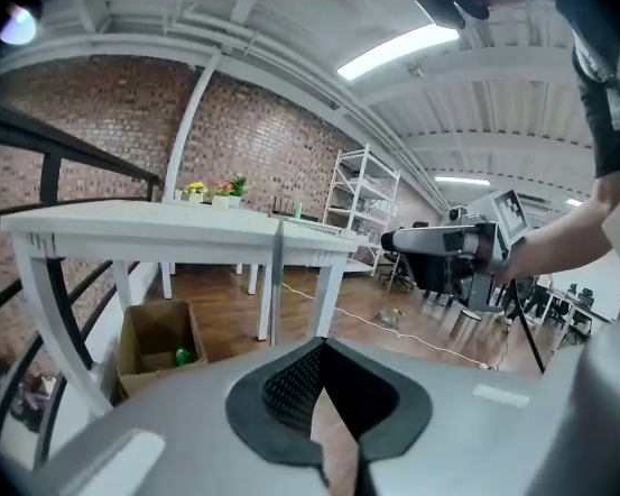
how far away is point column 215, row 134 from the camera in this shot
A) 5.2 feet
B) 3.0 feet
A
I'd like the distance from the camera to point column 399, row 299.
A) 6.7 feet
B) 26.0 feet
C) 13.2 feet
A
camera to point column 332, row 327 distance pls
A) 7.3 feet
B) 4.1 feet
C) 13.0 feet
B
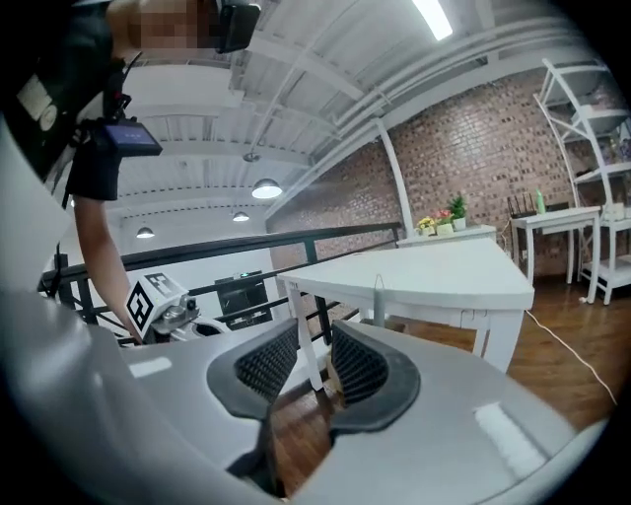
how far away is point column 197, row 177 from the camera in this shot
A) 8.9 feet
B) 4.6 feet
A
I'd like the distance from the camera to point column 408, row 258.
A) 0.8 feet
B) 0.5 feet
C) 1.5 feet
C
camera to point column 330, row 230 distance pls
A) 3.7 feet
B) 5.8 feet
A
